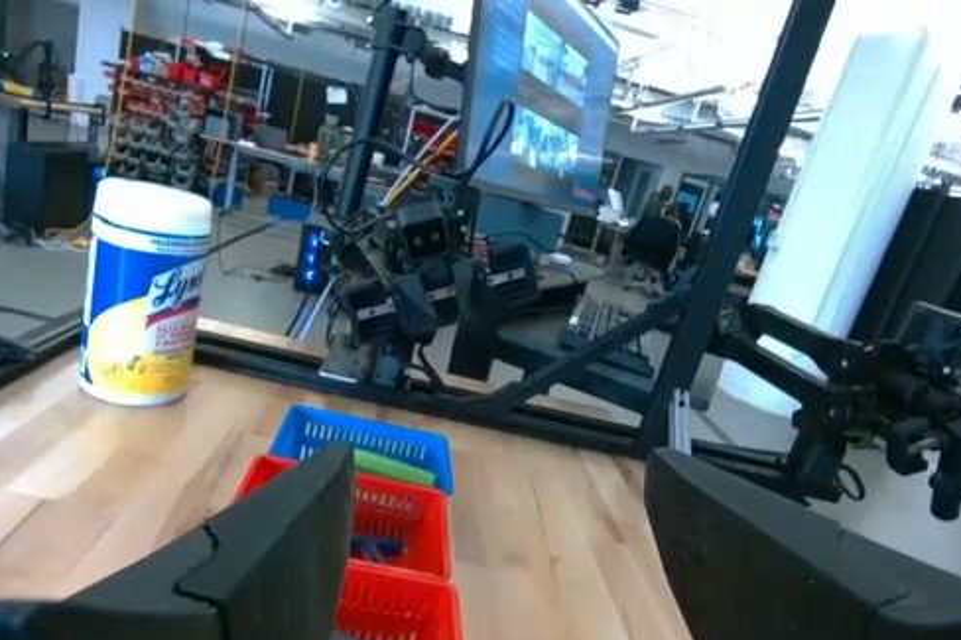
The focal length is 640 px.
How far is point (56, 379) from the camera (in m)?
0.617
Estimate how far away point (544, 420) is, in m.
0.811
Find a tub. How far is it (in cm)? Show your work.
Pixel: (148, 296)
Opposite edges: (124, 404), (157, 184)
Size in pixels = sqrt((157 - 124)^2 + (404 - 184)^2) = 222 px
Physical size: about 20.7 cm
Distance from the camera = focal length * physical size / size in pixels = 640 * 20.7 / 222 = 59.7 cm
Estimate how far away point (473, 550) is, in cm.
54.0
